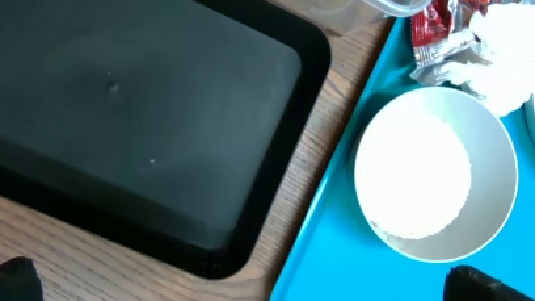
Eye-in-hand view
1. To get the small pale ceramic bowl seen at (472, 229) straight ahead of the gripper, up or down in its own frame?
Down
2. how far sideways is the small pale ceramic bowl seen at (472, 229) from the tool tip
0.168 meters right
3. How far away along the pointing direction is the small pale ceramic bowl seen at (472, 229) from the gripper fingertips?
About 0.176 meters
